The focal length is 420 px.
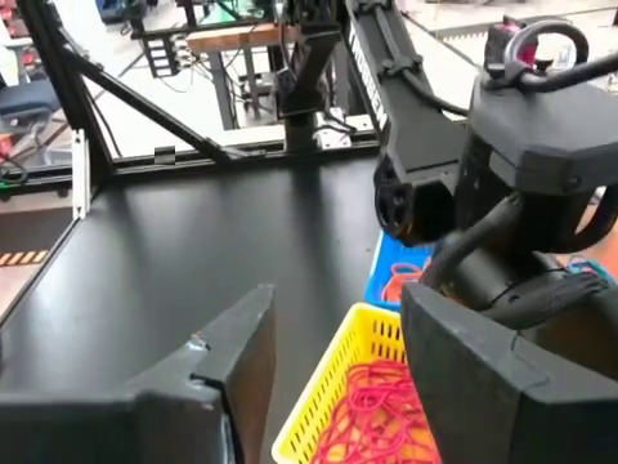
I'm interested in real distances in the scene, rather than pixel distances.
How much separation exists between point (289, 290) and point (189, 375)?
0.420 m

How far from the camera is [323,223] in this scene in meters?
0.581

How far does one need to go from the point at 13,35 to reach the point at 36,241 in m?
2.346

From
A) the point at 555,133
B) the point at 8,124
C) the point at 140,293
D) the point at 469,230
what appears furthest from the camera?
the point at 8,124

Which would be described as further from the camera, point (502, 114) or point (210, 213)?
point (210, 213)

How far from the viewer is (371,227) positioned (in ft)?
1.841

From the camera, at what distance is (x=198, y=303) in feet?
1.559

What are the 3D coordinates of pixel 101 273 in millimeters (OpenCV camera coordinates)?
(-273, 55, 541)

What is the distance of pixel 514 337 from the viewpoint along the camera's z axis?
0.074 metres

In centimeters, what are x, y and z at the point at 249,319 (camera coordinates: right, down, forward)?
(-1.2, 1.7, 8.1)

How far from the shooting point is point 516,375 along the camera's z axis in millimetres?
61

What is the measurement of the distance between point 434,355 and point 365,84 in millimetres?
269

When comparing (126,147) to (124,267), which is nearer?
(124,267)

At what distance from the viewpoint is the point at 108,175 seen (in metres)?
0.760

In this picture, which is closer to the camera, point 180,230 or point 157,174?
point 180,230

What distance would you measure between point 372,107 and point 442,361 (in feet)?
0.838

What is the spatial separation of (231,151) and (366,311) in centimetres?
50.4

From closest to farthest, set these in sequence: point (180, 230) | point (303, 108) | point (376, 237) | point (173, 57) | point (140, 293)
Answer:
1. point (140, 293)
2. point (376, 237)
3. point (180, 230)
4. point (303, 108)
5. point (173, 57)

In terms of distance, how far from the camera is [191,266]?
53.6 cm

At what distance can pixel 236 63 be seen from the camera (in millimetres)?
2793

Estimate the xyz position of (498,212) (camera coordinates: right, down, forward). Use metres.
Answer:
(0.085, -0.009, 0.189)

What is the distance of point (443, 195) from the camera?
0.246 meters
